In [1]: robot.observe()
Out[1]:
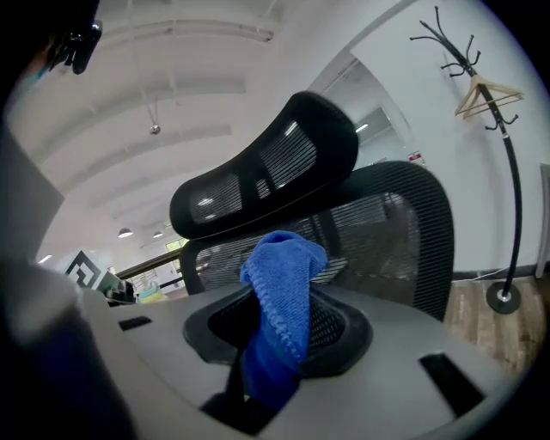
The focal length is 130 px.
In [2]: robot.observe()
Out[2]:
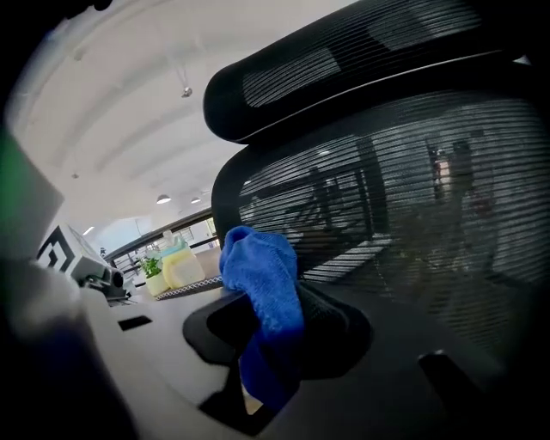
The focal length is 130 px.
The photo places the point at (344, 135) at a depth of 0.09 m.
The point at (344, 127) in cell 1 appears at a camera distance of 0.10 m.
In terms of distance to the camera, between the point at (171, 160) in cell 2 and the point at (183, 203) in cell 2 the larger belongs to the point at (183, 203) in cell 2.
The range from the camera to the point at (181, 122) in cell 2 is 2.43 m.
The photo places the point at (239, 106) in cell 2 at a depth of 0.11 m.
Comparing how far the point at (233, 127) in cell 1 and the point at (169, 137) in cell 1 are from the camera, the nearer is the point at (169, 137) in cell 1.
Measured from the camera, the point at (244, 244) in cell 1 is 0.22 m away.
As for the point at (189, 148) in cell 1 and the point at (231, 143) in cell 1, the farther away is the point at (231, 143) in cell 1.
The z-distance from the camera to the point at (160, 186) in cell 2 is 4.24 m.
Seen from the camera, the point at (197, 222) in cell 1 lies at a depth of 0.24 m.
